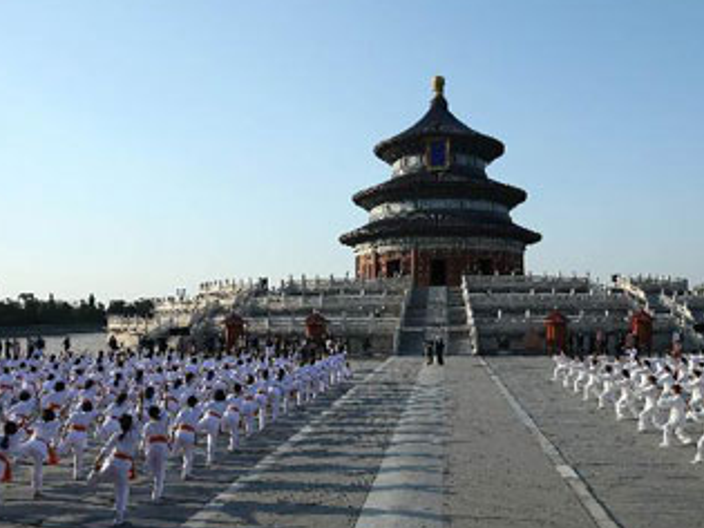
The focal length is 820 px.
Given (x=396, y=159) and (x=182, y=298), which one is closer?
(x=182, y=298)

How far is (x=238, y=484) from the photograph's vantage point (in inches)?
473

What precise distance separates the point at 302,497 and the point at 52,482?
162 inches

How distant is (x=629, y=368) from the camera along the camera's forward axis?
20.5 meters

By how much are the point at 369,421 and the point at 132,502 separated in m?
7.60

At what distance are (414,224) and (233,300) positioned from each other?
49.2 feet

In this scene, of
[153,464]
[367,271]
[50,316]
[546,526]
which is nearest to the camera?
[546,526]

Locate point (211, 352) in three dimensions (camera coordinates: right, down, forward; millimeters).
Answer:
(-5756, 3652, 34452)

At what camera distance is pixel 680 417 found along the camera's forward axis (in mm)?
14395

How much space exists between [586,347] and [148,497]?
28.2 m

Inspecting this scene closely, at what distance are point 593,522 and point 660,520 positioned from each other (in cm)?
82

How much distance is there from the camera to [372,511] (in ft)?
32.8

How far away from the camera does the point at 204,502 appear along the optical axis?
35.8 feet

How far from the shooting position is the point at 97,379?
19.4 metres

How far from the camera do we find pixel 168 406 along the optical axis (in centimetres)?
1744

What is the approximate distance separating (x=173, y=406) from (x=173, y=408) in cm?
5

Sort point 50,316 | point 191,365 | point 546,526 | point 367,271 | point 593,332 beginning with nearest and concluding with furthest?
point 546,526, point 191,365, point 593,332, point 367,271, point 50,316

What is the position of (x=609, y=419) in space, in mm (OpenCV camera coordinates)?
(5778, 3494, 17929)

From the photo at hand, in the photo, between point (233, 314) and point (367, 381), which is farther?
point (233, 314)

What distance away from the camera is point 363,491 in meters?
11.2

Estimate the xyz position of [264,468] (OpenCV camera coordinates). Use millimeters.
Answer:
(-1371, 3261, 13194)

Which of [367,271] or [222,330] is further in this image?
[367,271]

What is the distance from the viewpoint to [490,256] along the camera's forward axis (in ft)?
186
